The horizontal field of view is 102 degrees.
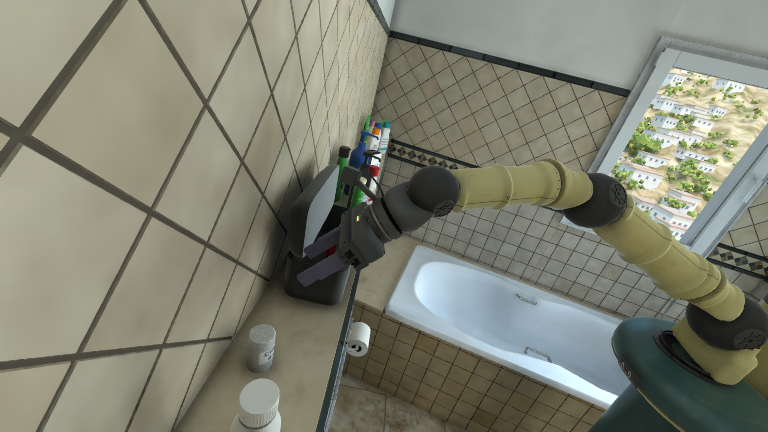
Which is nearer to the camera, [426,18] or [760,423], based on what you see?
[760,423]

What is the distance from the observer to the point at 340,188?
1.00 m

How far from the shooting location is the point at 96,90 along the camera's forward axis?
170mm

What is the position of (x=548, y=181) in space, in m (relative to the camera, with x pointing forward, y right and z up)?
(0.495, 0.258, 0.054)

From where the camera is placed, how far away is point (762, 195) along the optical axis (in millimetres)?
1621

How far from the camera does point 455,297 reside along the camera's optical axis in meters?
2.15

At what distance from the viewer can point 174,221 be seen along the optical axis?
0.27 metres

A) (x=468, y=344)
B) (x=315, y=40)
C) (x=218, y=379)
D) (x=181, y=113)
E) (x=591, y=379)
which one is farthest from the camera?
(x=591, y=379)

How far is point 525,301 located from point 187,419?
6.443 feet

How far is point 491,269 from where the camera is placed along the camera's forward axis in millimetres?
2201

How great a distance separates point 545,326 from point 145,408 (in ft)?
7.28

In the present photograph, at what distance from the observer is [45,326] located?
17.5cm

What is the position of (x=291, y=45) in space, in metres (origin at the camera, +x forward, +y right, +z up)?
(0.432, -0.127, 0.233)

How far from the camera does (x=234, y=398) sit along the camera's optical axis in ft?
1.35

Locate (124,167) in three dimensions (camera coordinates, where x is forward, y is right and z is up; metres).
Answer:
(0.202, -0.166, 0.031)

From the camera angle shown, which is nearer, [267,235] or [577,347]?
[267,235]

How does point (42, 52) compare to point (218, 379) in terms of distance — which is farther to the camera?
point (218, 379)

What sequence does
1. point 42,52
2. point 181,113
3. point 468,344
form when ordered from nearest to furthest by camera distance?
point 42,52, point 181,113, point 468,344

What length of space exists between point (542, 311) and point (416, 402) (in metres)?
0.97

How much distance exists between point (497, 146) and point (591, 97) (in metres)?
0.53

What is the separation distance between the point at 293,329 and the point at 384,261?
144.7 cm

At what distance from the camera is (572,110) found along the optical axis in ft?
5.71

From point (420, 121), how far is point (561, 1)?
3.018 ft
